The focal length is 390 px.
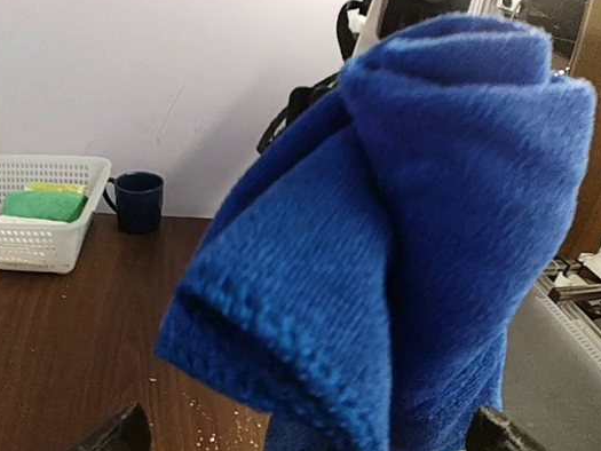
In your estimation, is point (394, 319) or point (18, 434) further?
point (18, 434)

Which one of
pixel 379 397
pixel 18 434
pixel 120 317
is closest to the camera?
pixel 379 397

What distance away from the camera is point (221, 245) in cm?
6.0

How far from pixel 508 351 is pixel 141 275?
23.58 inches

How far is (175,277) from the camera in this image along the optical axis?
22.30 inches

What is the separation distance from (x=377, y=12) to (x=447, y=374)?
140 millimetres

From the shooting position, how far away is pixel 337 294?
0.204 ft

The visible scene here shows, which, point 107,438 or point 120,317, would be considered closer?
point 107,438

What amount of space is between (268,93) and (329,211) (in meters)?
0.690

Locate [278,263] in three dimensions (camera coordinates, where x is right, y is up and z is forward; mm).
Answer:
(-3, -6, 60)

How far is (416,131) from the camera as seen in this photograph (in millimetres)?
69

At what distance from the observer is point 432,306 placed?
0.080 m

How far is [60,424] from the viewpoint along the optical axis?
12.21 inches

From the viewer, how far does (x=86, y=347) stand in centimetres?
40.8

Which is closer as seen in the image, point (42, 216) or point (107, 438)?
point (107, 438)

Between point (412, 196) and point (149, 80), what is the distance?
704 mm

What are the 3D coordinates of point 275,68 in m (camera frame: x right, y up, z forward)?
(-0.048, 0.297, 0.687)

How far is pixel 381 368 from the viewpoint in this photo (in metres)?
0.063

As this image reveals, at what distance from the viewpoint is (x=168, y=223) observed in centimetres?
70.1

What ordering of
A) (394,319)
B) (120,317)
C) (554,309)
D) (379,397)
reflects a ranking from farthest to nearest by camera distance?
1. (554,309)
2. (120,317)
3. (394,319)
4. (379,397)

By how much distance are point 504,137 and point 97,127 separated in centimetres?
76.9

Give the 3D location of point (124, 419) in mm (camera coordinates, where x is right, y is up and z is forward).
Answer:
(-44, -48, 80)

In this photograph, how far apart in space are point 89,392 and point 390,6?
1.449ft
